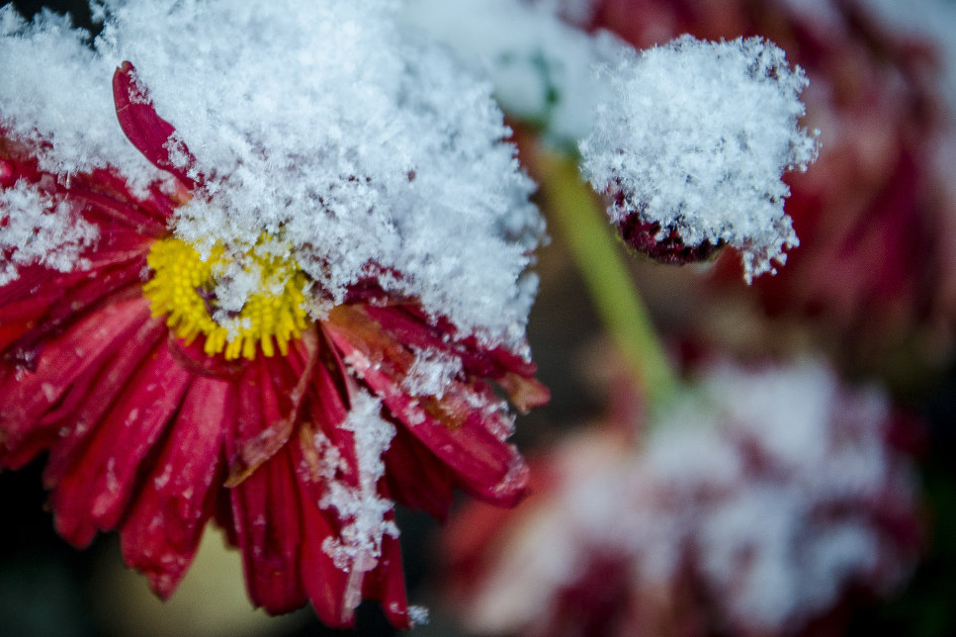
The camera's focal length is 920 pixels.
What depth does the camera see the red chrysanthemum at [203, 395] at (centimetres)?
Depth: 7.6 centimetres.
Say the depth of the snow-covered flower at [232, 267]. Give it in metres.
Roughly 0.072 metres.
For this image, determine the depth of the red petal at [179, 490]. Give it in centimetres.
It's about 7.3 centimetres away.
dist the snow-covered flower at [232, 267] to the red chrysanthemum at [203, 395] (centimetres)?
Straight line: 1.2 centimetres.
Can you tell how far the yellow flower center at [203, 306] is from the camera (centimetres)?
Estimated at 7.6 centimetres.
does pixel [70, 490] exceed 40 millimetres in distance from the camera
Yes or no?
Yes
